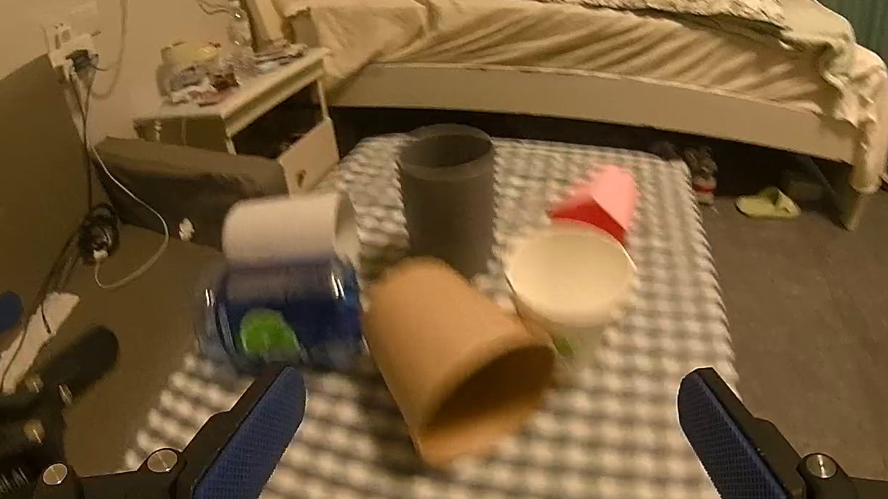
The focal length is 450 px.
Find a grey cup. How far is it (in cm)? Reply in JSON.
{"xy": [448, 193], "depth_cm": 29.4}
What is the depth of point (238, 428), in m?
0.07
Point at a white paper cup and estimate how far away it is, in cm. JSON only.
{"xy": [571, 287], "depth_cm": 24.5}
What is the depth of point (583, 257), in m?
0.26
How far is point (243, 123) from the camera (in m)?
0.92
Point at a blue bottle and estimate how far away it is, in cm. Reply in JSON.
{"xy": [280, 313], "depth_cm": 24.7}
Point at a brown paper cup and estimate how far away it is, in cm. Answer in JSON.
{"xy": [466, 360], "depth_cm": 18.9}
